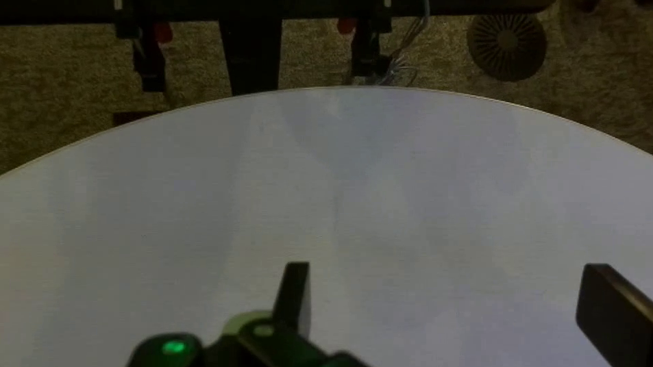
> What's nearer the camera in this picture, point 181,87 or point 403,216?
point 403,216
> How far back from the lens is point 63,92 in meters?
1.20
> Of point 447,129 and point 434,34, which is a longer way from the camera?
point 434,34
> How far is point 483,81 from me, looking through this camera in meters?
1.34
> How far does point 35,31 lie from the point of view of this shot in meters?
1.22
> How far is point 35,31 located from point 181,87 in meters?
0.35
